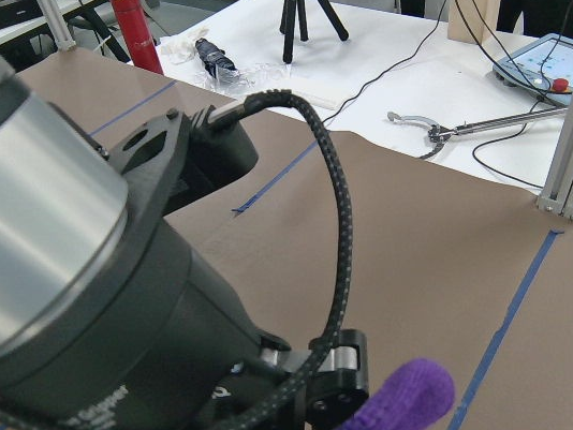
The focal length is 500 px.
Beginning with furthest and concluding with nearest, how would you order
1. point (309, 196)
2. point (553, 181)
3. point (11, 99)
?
point (309, 196) → point (553, 181) → point (11, 99)

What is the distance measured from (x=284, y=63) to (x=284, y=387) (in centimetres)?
120.7

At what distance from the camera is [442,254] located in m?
0.644

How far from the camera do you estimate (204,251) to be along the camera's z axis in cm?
71.2

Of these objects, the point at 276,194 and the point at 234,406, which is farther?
the point at 276,194

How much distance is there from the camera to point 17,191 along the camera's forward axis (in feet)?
0.460

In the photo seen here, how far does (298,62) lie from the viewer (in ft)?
4.253

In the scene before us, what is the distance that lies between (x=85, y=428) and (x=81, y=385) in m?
0.018

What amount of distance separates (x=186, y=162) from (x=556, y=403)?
0.457 m

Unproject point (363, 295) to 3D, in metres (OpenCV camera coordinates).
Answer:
(0.096, 0.101, 0.615)

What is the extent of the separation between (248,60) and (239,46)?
94 mm

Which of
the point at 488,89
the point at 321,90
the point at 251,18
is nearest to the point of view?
the point at 488,89

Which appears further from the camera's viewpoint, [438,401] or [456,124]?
[456,124]

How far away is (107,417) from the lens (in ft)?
0.537

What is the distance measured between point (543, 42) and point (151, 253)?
4.084 feet

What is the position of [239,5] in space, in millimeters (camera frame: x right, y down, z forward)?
(-150, -676, 1622)

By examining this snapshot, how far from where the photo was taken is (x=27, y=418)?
6.17 inches

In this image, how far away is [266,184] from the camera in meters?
0.798

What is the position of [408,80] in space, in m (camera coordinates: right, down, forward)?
(0.287, -0.316, 1.163)

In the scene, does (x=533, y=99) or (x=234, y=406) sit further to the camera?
(x=533, y=99)

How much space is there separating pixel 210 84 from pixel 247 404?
44.38 inches

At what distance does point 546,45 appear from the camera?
1.132m

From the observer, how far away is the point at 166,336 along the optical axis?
0.550 feet
